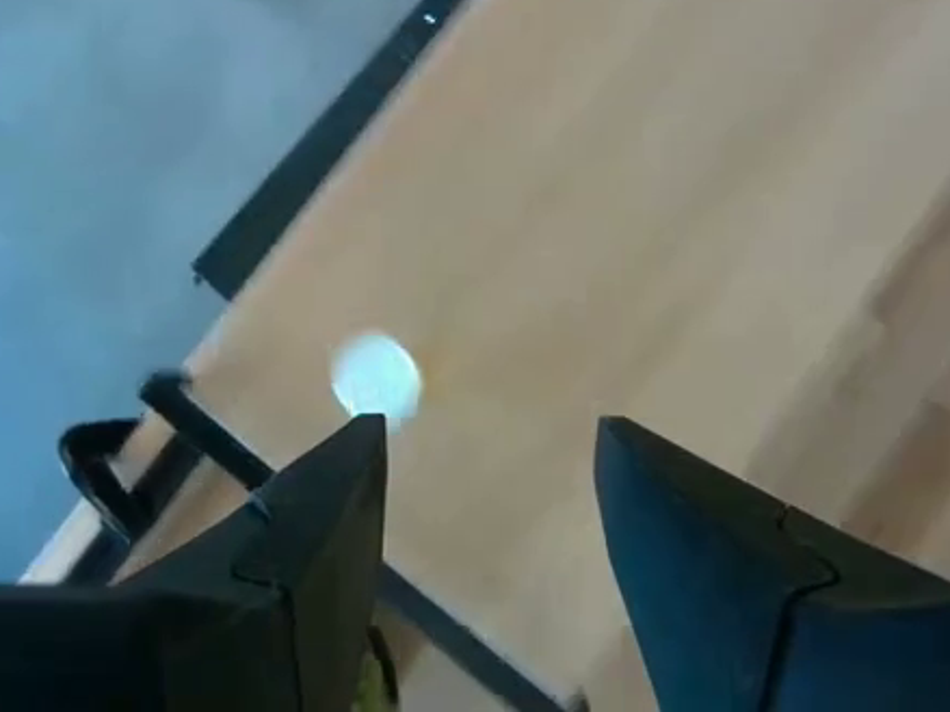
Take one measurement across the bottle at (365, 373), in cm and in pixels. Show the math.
Actual size ≈ 3.0 cm
Edge pixels: (332, 361), (421, 394)
Apparent size = √((421 - 332)² + (394 - 361)²) = 95 px
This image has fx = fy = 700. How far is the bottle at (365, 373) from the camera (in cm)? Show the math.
Depth = focal length × actual size / apparent size = 700 × 3.0 / 95 = 22.1 cm
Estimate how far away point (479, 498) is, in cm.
27.4
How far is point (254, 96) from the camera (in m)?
1.328
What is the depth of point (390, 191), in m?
0.289
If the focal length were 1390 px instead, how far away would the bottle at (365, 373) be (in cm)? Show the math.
Depth = focal length × actual size / apparent size = 1390 × 3.0 / 95 = 43.9 cm
